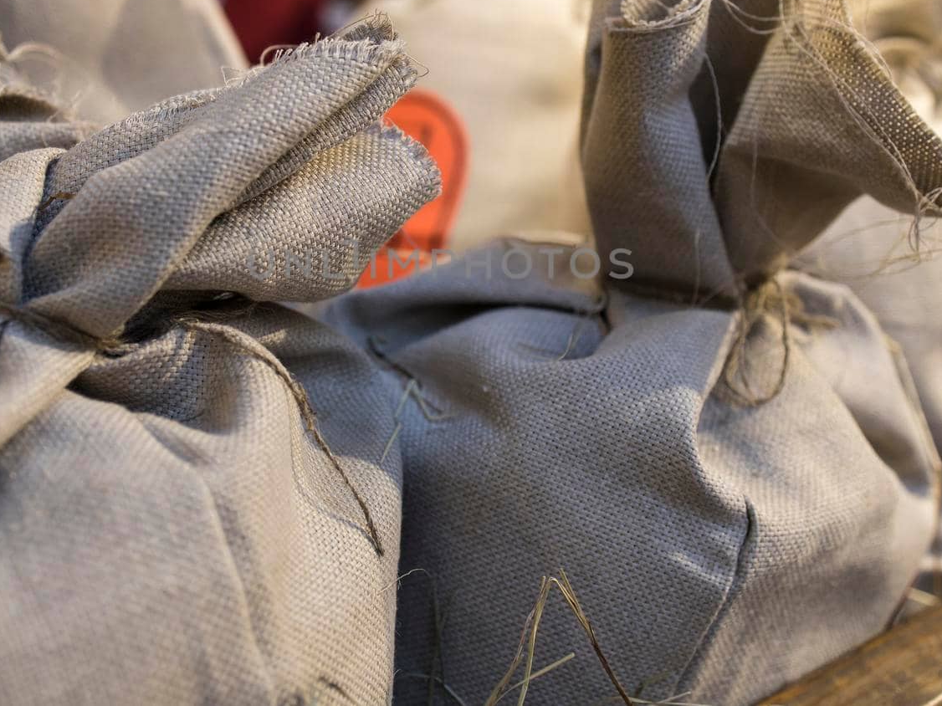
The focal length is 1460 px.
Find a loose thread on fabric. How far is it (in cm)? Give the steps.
Pixel: (307, 422)
Edges: (210, 326), (384, 554)
Size in pixels = sqrt((384 - 210)**2 + (554 - 326)**2) = 287 px
True size ~ 7.7 cm
Depth = focal length * true size / size in pixels = 1460 * 7.7 / 287 = 39.2 cm
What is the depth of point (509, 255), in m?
0.500
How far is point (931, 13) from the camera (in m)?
0.574
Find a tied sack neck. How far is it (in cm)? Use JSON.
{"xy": [183, 208], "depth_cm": 36.4}
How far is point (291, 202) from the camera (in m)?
0.386
